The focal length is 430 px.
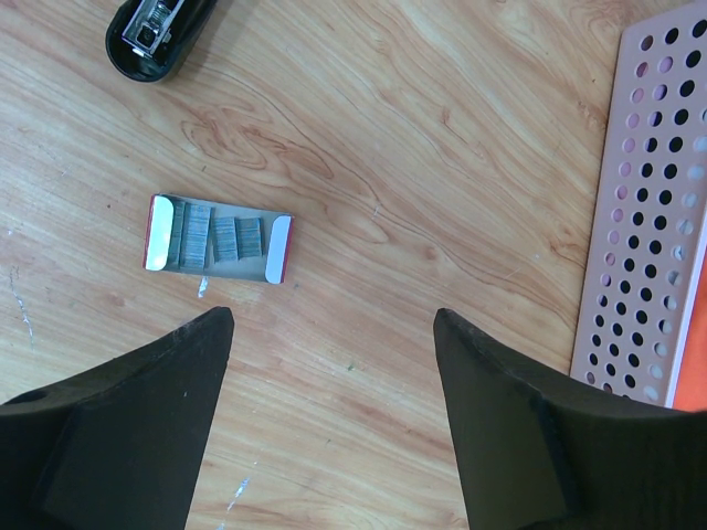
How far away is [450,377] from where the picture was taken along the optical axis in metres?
0.129

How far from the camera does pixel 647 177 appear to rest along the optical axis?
0.258 meters

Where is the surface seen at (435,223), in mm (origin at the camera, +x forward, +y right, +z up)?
(270, 54, 24)

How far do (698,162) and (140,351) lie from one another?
10.98 inches

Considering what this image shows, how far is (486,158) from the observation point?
270mm

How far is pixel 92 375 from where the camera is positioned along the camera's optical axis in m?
0.087

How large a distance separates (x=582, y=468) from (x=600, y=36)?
0.305m

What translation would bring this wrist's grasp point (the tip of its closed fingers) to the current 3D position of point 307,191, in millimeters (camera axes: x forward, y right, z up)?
(93, -18, 59)

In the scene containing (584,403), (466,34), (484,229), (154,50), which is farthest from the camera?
(484,229)

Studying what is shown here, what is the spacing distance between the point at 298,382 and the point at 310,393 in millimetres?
12

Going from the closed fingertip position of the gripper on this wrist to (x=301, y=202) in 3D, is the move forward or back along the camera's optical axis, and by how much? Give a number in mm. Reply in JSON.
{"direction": "forward", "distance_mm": 93}

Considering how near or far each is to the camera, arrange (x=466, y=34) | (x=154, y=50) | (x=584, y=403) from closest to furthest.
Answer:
(x=584, y=403), (x=154, y=50), (x=466, y=34)

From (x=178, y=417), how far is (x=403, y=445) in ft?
0.771

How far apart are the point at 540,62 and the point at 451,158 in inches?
3.28

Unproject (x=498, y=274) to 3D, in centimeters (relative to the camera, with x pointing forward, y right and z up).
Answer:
(29.4, 10.2, -0.8)

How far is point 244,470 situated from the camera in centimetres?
27.2

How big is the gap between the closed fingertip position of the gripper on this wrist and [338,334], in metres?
0.122

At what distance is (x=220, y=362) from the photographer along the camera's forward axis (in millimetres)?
138

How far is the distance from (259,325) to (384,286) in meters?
0.080

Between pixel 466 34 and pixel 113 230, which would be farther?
pixel 466 34

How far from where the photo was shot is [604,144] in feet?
0.963

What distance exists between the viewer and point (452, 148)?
26.2 cm

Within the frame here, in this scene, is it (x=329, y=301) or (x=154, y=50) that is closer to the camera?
(x=154, y=50)

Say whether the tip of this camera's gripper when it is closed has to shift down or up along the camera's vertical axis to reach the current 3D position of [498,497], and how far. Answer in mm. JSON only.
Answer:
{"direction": "down", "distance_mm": 29}

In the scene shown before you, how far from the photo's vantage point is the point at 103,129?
20.6cm

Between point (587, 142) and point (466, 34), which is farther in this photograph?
point (587, 142)

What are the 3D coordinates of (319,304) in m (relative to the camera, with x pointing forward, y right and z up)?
(0.260, -0.018, -0.025)
